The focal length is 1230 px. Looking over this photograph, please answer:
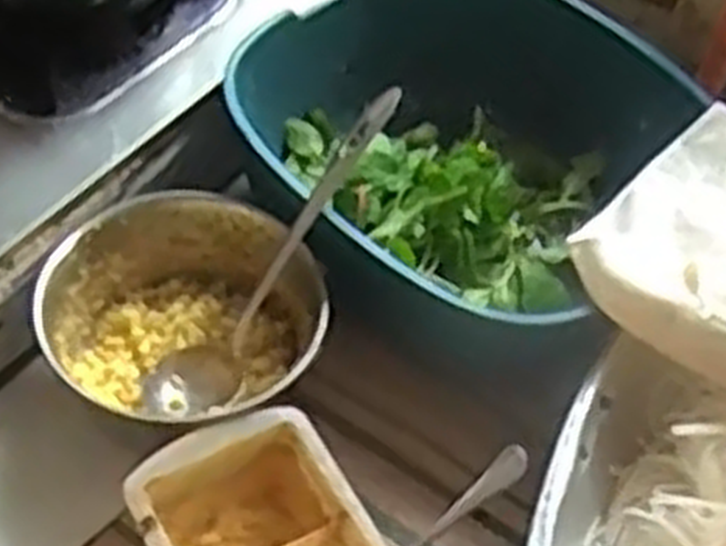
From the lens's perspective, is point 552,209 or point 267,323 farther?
point 552,209

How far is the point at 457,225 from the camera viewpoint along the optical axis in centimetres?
77.4

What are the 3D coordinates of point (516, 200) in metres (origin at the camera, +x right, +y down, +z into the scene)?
(0.103, -0.049, 0.826)

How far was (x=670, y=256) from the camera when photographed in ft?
2.208

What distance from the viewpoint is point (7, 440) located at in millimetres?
700

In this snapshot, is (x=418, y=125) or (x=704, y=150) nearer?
(x=704, y=150)

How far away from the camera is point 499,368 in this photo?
2.803 feet

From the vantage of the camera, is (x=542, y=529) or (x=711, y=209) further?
(x=711, y=209)

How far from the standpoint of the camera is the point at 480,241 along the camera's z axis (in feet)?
2.553

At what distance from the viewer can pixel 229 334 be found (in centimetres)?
73.4

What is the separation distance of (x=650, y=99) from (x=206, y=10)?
0.328 m

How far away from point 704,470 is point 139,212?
35.2 cm

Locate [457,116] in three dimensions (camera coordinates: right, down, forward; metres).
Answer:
(0.068, -0.112, 0.881)

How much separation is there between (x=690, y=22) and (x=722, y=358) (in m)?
0.313

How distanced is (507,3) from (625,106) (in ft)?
0.395

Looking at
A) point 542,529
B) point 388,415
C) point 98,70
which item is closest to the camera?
point 542,529

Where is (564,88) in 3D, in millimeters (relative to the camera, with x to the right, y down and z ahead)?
(146, -134, 889)

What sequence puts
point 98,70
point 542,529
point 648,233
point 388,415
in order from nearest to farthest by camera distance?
point 542,529, point 648,233, point 98,70, point 388,415

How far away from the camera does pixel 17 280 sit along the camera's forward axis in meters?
0.680

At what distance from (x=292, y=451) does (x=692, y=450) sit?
20.7cm

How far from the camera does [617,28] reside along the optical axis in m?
0.872

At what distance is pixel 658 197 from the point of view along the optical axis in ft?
2.353

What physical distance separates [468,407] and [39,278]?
12.64 inches
